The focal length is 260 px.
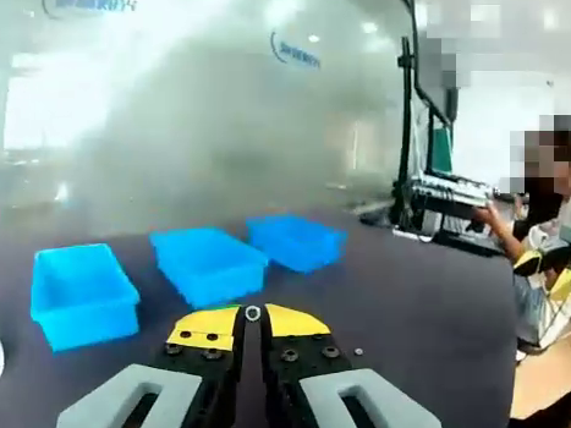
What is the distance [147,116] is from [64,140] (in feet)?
0.635

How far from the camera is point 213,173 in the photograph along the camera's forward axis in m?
0.639

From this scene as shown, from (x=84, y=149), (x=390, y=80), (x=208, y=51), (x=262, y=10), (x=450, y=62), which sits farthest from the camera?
(x=390, y=80)

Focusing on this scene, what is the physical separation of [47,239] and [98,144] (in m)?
0.238

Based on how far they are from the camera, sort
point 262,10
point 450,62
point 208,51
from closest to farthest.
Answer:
point 208,51 → point 262,10 → point 450,62

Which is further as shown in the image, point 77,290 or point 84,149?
point 84,149

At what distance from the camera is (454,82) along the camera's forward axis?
99.4 cm

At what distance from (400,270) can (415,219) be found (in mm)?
369

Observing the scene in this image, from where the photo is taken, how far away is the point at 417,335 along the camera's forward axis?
277mm

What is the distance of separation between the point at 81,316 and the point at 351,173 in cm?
109.9

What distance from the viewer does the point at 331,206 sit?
3.511 ft

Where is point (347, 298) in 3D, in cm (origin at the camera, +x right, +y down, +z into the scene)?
(9.5, 12.6, 36.6)

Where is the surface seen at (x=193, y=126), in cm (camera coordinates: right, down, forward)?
(-21.5, -20.8, 56.6)

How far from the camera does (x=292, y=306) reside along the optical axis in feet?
1.119

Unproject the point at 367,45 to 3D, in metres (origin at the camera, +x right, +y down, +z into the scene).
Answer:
(0.427, -0.799, 1.029)

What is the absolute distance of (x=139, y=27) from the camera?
1.283ft

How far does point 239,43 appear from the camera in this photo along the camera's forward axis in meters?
0.581

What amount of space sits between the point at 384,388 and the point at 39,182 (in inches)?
23.44

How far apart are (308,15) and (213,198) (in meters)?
0.725

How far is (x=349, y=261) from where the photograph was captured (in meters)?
0.505

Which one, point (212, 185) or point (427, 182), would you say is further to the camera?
point (427, 182)

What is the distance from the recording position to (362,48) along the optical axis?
1.000 metres

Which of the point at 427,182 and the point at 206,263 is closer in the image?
the point at 206,263
